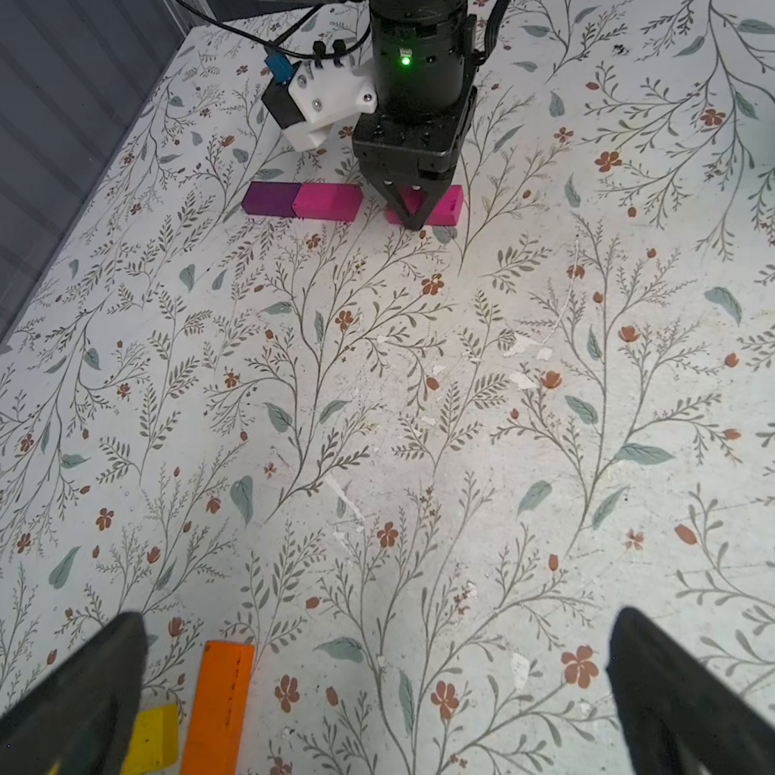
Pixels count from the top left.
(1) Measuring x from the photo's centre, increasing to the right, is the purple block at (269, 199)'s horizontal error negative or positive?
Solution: negative
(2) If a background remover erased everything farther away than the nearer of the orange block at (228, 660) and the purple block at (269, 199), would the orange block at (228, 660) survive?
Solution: yes
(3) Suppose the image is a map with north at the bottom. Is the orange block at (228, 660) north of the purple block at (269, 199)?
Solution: yes
